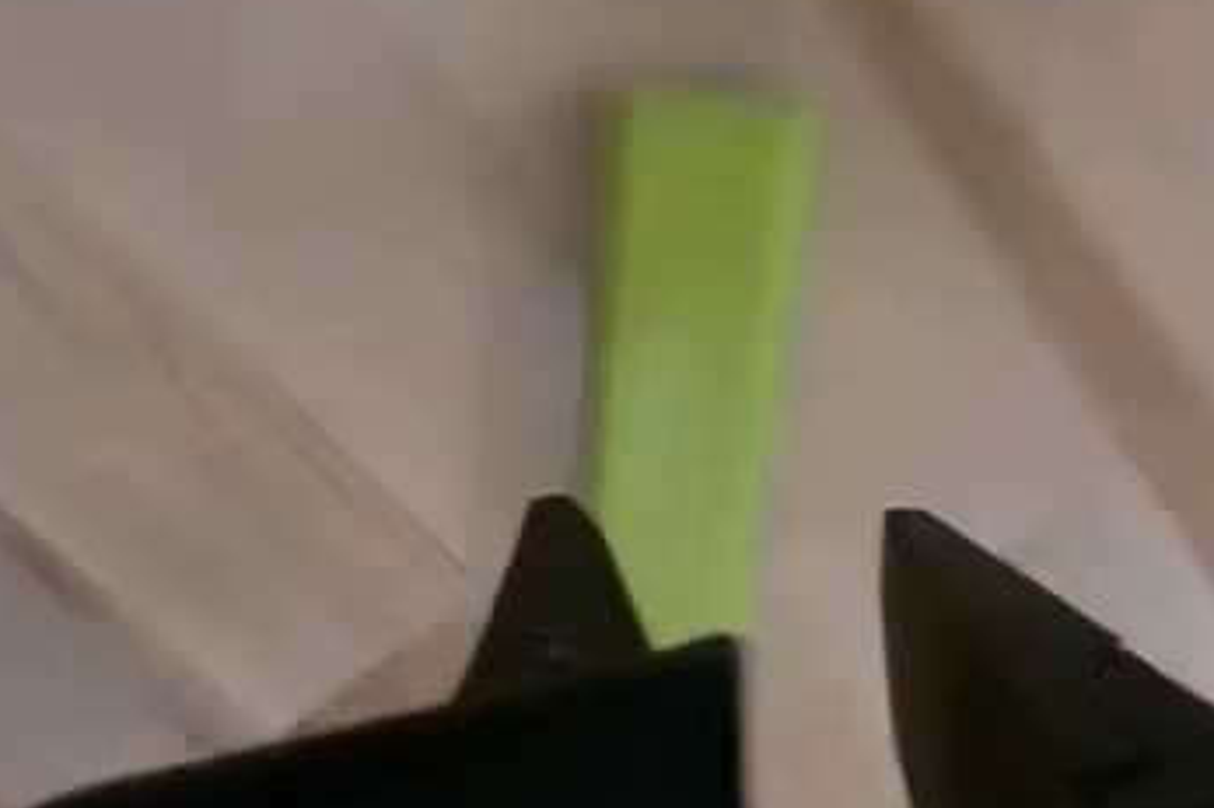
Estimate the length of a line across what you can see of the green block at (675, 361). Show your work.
True size ≈ 2.8 cm
Edge pixels: (584, 360), (784, 364)
Apparent size = √((784 − 584)² + (364 − 360)²) = 200 px
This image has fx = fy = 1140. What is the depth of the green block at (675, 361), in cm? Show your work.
Depth = focal length × true size ÷ apparent size = 1140 × 2.8 ÷ 200 = 16.0 cm
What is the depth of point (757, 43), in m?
0.145
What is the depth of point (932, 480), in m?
0.174
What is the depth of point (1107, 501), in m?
0.179
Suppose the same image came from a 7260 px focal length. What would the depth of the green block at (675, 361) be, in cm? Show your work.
Depth = focal length × true size ÷ apparent size = 7260 × 2.8 ÷ 200 = 101.6 cm
